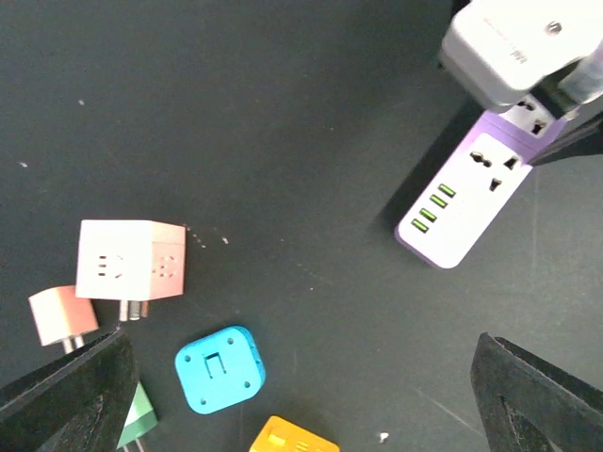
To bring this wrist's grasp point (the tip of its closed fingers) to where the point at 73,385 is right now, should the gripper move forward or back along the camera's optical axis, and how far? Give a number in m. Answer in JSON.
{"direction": "back", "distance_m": 0.024}

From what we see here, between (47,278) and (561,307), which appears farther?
(47,278)

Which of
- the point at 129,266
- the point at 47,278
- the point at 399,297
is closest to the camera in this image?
the point at 129,266

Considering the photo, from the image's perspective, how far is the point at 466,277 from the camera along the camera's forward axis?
28.2cm

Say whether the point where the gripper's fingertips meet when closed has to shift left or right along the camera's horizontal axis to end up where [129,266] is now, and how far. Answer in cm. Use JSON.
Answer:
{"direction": "left", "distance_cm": 12.6}

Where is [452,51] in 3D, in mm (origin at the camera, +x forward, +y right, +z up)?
(148, 61, 72)

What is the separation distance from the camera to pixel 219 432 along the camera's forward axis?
12.02 inches

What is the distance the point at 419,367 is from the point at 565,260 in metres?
0.135

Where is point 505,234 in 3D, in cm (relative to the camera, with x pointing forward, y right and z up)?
(27.9, 15.5, -0.5)

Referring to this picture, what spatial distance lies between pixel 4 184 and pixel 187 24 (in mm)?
240

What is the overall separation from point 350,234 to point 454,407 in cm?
15.2

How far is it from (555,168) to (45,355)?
1.528ft

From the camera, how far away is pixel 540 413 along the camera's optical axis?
0.068 meters

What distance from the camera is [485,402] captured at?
8.7 cm

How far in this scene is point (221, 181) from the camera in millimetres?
323

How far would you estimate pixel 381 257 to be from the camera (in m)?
0.294

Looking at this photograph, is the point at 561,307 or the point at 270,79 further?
the point at 270,79

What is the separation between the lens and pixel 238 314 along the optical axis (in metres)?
0.311

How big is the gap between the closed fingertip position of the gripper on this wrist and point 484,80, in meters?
0.127

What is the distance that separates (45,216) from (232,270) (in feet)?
0.648

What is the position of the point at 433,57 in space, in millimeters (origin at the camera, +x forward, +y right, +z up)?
(300, 107, 140)

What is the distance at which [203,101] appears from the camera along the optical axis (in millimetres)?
333

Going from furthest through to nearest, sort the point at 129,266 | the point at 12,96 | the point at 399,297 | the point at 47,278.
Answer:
the point at 12,96 → the point at 47,278 → the point at 399,297 → the point at 129,266

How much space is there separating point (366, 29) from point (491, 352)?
301 millimetres

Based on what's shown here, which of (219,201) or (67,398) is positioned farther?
(219,201)

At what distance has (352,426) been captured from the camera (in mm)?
287

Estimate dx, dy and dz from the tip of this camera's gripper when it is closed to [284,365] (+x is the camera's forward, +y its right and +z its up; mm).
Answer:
(205, -16, -79)
